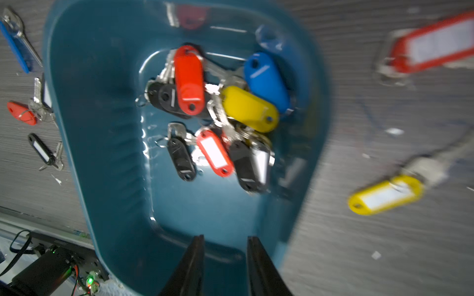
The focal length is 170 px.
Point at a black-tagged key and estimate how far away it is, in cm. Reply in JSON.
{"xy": [180, 155], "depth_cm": 16.0}
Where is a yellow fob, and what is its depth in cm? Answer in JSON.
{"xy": [392, 193], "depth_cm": 12.8}
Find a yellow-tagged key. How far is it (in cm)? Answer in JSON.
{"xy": [252, 111], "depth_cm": 12.4}
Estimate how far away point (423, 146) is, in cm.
11.7
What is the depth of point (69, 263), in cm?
32.2
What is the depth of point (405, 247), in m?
0.147
